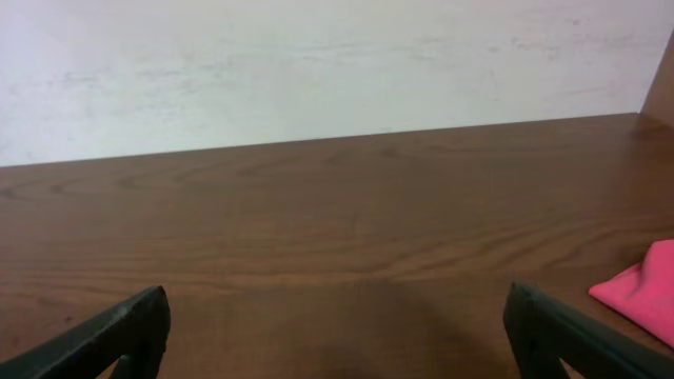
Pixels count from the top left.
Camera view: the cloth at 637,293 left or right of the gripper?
Right
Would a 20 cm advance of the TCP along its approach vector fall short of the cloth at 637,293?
No
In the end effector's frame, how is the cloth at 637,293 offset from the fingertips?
23.4 cm right / 11.2 cm down / 13.5 cm forward
